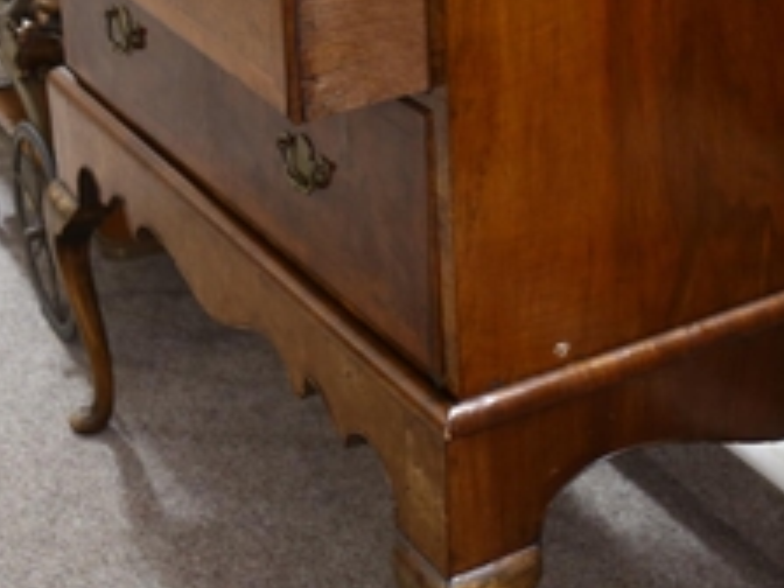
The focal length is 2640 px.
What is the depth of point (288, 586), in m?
3.074
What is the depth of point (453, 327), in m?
2.410
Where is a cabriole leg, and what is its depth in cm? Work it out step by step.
Location: (85, 292)
Opposite edges: (82, 176), (99, 432)
Apparent span = √((99 - 82)² + (432 - 176)²) = 257 px
Actual span ≈ 31.1 cm
Depth = focal length × actual span / apparent span = 2640 × 31.1 / 257 = 319.5 cm
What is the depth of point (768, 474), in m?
3.190
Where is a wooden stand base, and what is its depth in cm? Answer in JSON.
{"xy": [526, 421], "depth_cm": 246.7}
